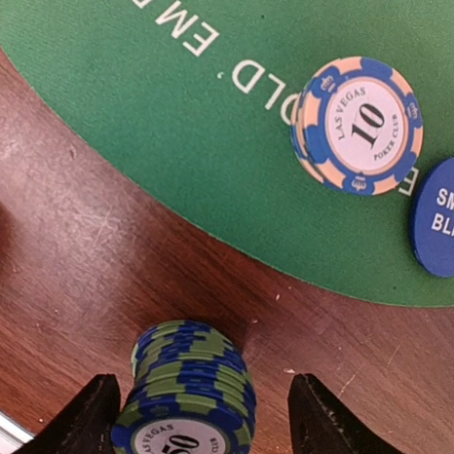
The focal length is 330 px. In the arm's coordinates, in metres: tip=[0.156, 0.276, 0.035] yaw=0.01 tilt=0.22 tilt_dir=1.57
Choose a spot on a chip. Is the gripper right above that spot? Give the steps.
Chip: at (452, 212)
Where the gripper would land: (204, 394)
Gap right in the picture ≈ 0.098 m
Gap up in the picture ≈ 0.051 m
Picture right, in the arm's axes = (cos(yaw), sin(yaw)) = (cos(0.01), sin(0.01)) = (1.000, 0.010)
Picture up, in the arm's axes = (-sin(yaw), cos(yaw)) = (-0.010, 1.000)
Move = gap right × picture right + gap up × picture up = 0.098 × (1.000, 0.010) + 0.051 × (-0.010, 1.000) = (0.097, 0.052) m
Target = tip + move = (0.156, 0.276) + (0.097, 0.052) = (0.253, 0.328) m
Length of the move = √(0.097² + 0.052²) = 0.110 m
Lined up (within 0.02 m)? 0.110 ≥ 0.02, so no
